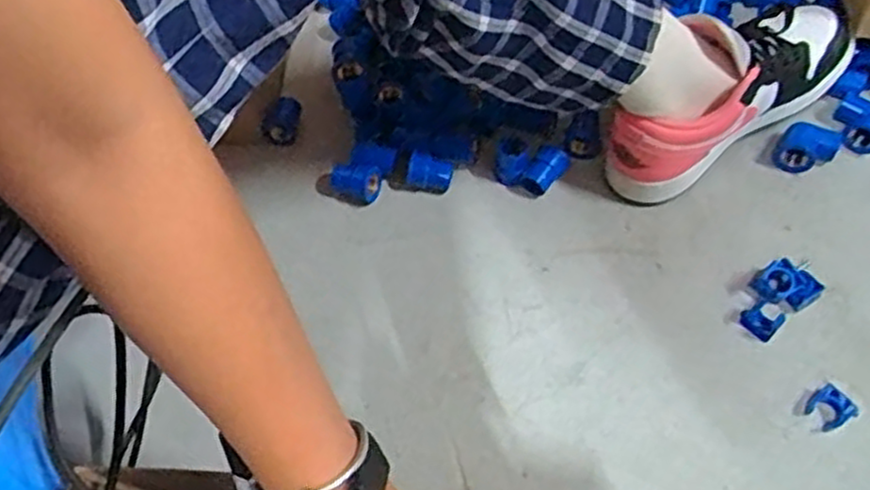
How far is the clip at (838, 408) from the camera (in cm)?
54.9
